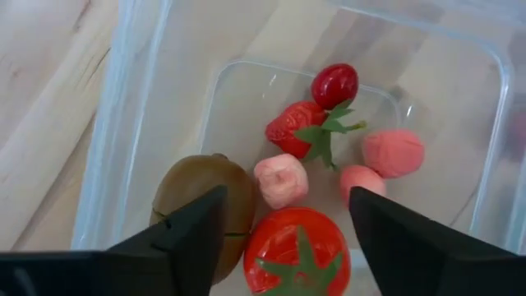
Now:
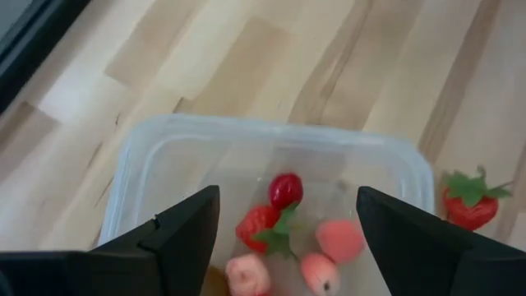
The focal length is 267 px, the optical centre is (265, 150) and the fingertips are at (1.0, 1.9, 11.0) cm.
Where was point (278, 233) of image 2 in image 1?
[327, 131]
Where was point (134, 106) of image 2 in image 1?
out of view
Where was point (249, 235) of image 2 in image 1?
[287, 133]
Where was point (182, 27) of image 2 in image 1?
out of view
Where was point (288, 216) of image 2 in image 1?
[339, 115]
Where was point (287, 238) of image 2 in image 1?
[328, 144]
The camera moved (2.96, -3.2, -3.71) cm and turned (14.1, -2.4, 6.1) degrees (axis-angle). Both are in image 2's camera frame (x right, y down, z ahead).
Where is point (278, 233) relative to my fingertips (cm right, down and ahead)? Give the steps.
Same point in image 1: (327, 131)
Lens distortion: small
Without the rotation = (327, 131) rotated by (-14.1, 2.4, -6.1) degrees = (341, 190)
Disparity in x = 341 - 278 = 63 px
Pixels from centre = 341 - 265 = 76 px
Depth = (focal length * move right - pixels from centre * move ahead) / disparity = (267 * 2.96 - 76 * (-3.71)) / 63 = (790.32 - (-281.96)) / 63 = 1072.28 / 63 = 17.0 cm
Right of the camera = (x - centre x) * depth / focal length = (278 - 265) * 17.0 / 267 = 0.8 cm
Down from the camera = (y - centre y) * depth / focal length = (233 - 150) * 17.0 / 267 = 5.3 cm
From the fingertips = (right, down, depth) - fingertips = (0.8, 5.3, 17.0) - (1.0, 1.9, 11.0) = (-0.2, 3.4, 6.0) cm
Between the fingers? no
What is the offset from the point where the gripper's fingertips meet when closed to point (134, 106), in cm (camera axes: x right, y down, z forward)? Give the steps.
Same point in image 1: out of view, so can't triangulate
Estimated depth ~ 22.6 cm
Right of the camera = (x - centre x) * depth / focal length = (134 - 265) * 22.6 / 267 = -11.1 cm
Down from the camera = (y - centre y) * depth / focal length = (106 - 150) * 22.6 / 267 = -3.7 cm
From the fingertips = (right, down, depth) - fingertips = (-11.1, -3.7, 22.6) - (1.0, 1.9, 11.0) = (-12.1, -5.6, 11.6) cm
Between the fingers? no
